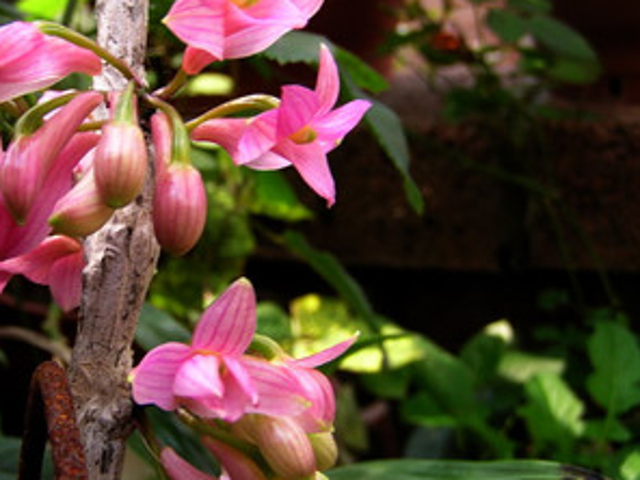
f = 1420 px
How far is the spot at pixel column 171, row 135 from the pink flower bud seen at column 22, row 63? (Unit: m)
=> 0.03 m.
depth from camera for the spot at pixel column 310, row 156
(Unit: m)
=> 0.29 m.
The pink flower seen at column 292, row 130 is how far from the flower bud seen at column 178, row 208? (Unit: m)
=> 0.03 m.
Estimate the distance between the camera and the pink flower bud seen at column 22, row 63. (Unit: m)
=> 0.27 m.
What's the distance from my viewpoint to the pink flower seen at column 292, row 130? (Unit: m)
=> 0.28 m.
